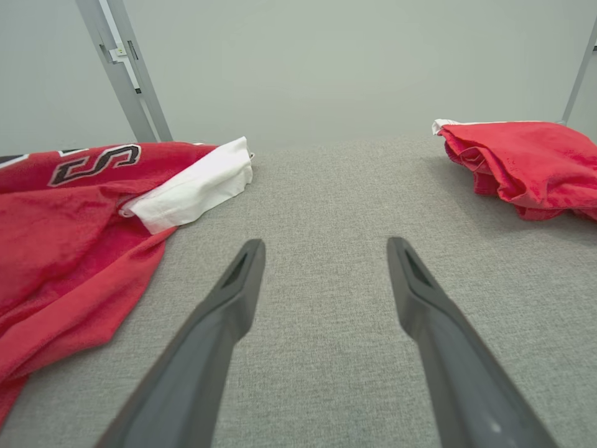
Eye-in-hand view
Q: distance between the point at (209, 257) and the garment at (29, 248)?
12.1 cm.
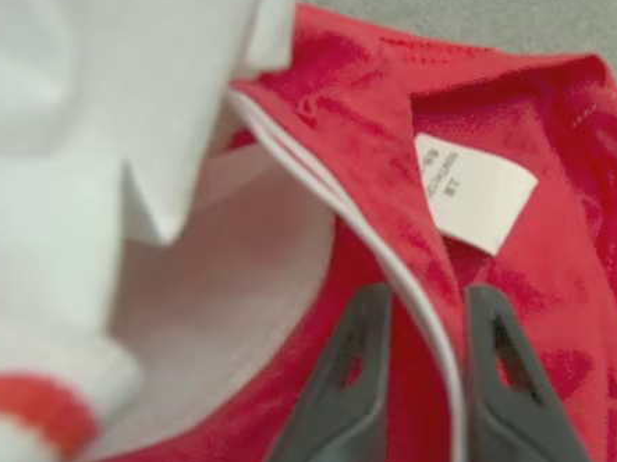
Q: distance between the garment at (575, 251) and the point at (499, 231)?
1.7 cm.
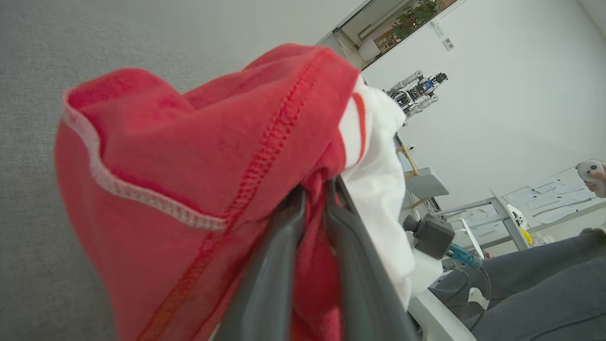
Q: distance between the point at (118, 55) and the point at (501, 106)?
423.2 cm.
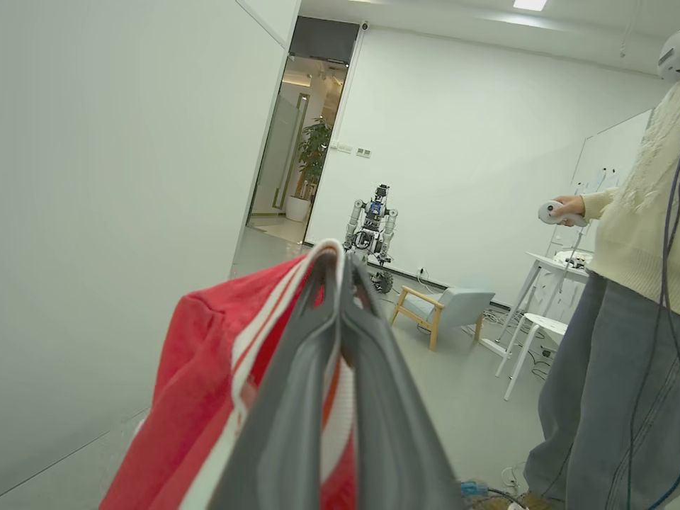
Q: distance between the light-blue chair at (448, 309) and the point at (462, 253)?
172.6 cm.
